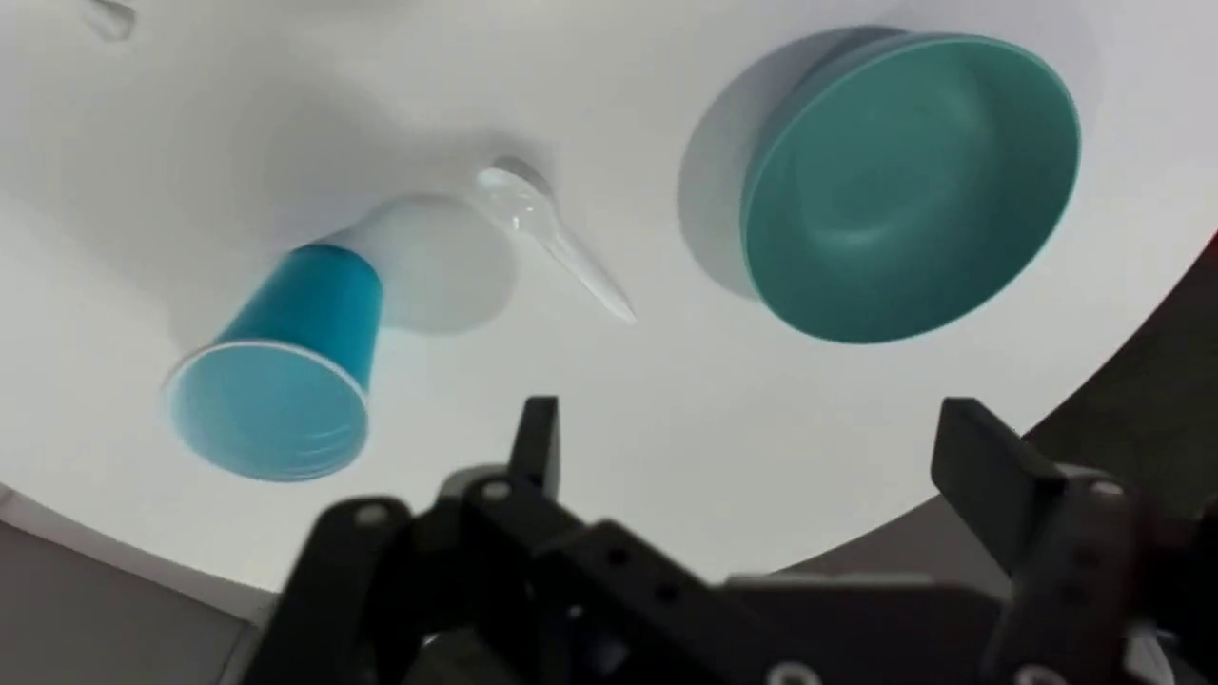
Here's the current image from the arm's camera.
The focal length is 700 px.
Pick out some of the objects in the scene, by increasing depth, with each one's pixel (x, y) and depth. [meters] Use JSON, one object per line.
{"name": "blue cup", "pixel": [281, 394], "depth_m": 0.324}
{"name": "clear plastic spoon", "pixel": [508, 192], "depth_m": 0.391}
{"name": "teal bowl", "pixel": [908, 180], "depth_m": 0.411}

